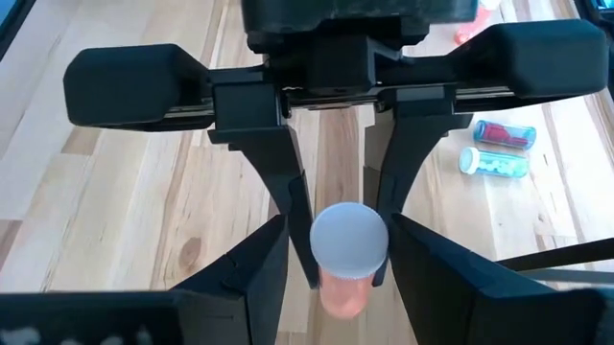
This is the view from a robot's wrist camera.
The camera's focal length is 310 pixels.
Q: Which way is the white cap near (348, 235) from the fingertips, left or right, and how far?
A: 0.1 cm right
